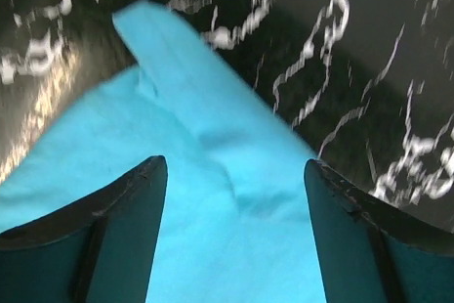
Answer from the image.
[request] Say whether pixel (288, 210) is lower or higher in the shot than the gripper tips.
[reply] lower
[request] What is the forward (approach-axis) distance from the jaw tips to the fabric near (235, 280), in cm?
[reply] 1 cm
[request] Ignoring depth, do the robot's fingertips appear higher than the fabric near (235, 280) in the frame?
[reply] yes
